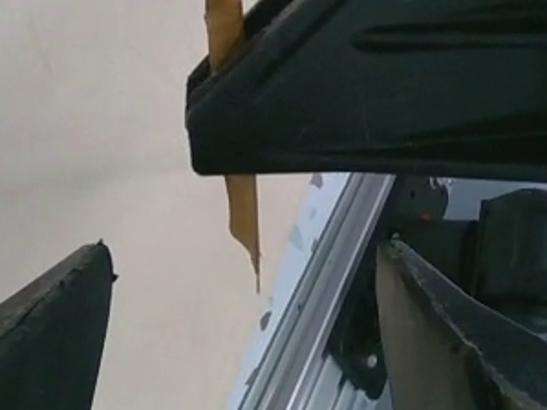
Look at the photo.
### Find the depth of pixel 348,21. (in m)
0.11 m

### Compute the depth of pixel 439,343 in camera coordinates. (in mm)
97 mm

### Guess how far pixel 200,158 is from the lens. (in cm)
12 cm

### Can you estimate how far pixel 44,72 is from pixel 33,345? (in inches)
9 in

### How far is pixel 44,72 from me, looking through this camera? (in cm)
30 cm

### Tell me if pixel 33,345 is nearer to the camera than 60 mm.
no

